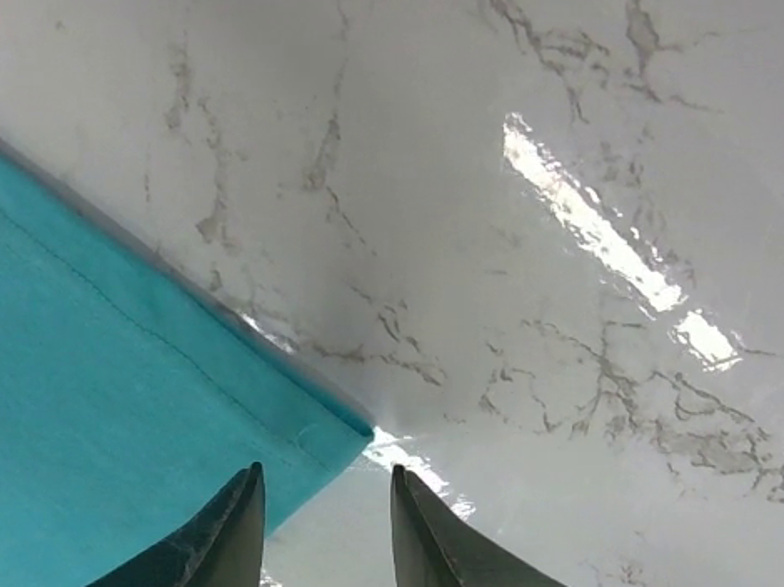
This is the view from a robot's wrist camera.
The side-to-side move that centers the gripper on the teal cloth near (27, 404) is 8 cm to the left.
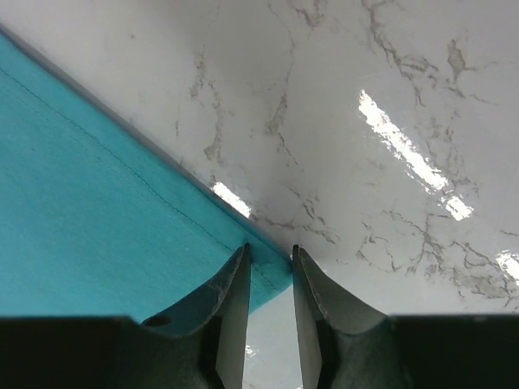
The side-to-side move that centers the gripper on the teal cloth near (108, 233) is 8 cm to the left.
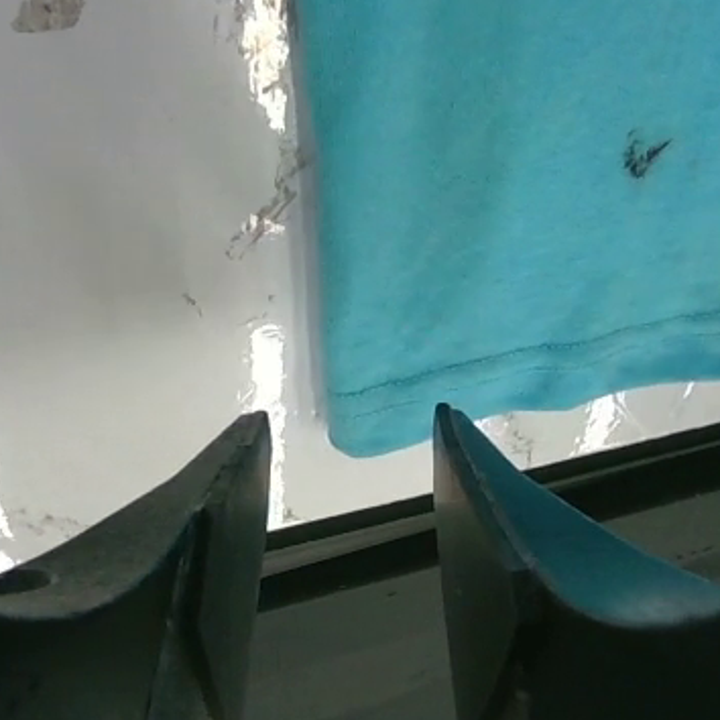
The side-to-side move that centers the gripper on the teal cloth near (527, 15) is 3 cm to the right.
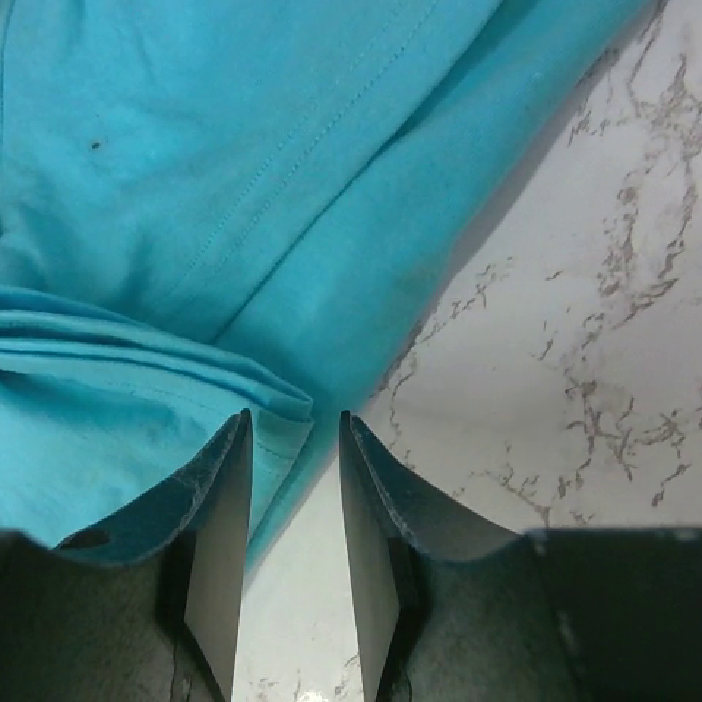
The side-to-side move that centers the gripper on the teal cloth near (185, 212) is 3 cm to the left.
